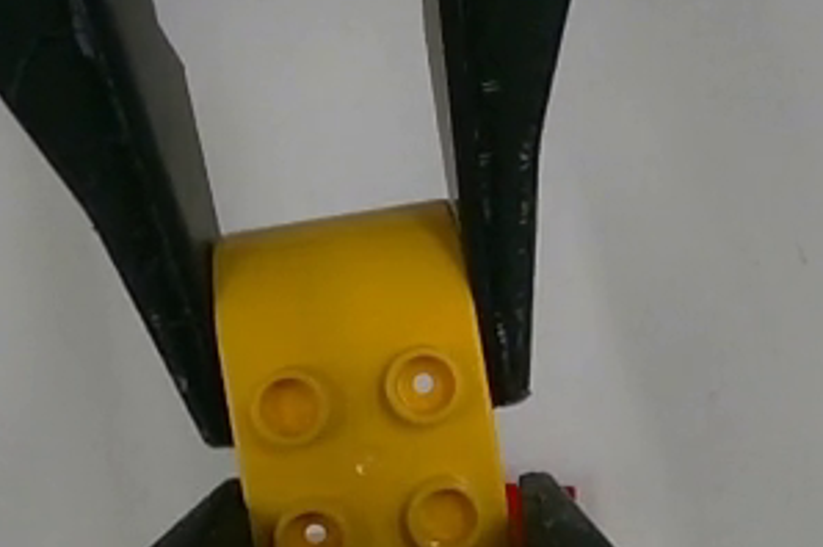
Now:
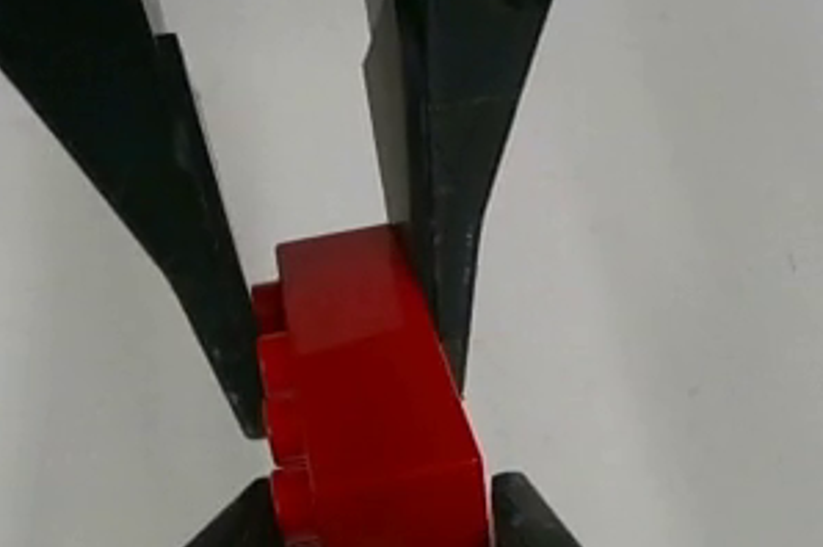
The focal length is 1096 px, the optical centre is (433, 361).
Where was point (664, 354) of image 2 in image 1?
[677, 358]
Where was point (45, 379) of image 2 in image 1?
[31, 424]
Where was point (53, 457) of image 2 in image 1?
[46, 506]
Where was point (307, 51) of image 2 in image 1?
[282, 56]
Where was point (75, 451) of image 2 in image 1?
[69, 499]
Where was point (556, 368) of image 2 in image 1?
[567, 380]
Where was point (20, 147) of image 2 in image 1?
out of view
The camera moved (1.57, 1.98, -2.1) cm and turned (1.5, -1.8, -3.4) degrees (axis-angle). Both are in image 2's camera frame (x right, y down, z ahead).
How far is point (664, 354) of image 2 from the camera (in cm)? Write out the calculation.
Match in image 1: (677, 358)
Lens distortion: small
Without the rotation = (677, 358) rotated by (-1.5, 1.8, 3.4) degrees = (712, 402)
Disparity in x = 712 − 664 = 48 px
Pixels from centre = 712 − 433 = 279 px
Depth = (focal length × move right − pixels from centre × move ahead) / disparity = (1096 × 1.57 − 279 × (-2.1)) / 48 = (1720.72 − (-585.9)) / 48 = 2306.62 / 48 = 48.1 cm
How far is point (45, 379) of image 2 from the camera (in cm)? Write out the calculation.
Match in image 1: (31, 424)
Lens distortion: small
Without the rotation = (31, 424) rotated by (-1.5, 1.8, 3.4) degrees = (65, 429)
Disparity in y = 429 − 379 = 50 px
Pixels from centre = 429 − 361 = 68 px
Depth = (focal length × move down − pixels from centre × move ahead) / disparity = (1096 × 1.98 − 68 × (-2.1)) / 50 = (2170.08 − (-142.8)) / 50 = 2312.88 / 50 = 46.3 cm
